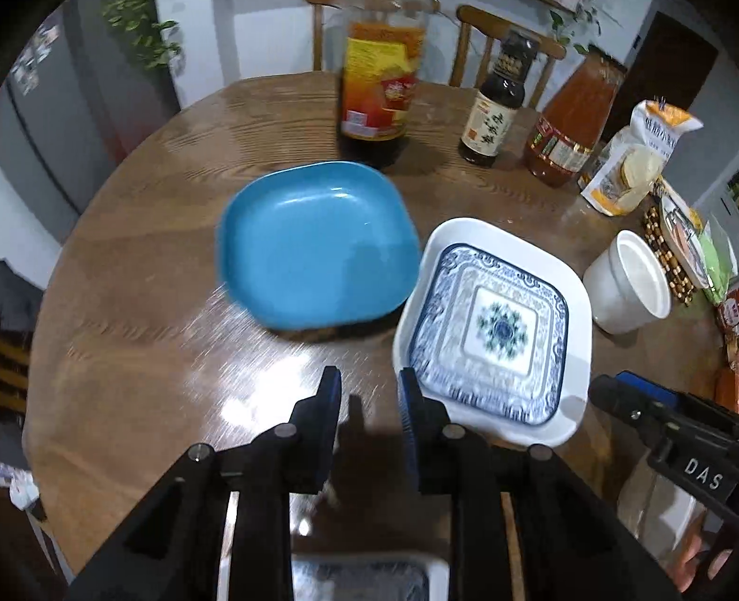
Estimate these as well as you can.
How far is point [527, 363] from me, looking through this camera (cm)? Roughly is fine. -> 18 centimetres
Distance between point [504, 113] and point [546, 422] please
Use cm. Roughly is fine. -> 26 centimetres
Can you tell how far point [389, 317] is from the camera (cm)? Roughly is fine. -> 19 centimetres
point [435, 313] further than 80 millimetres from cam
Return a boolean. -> true
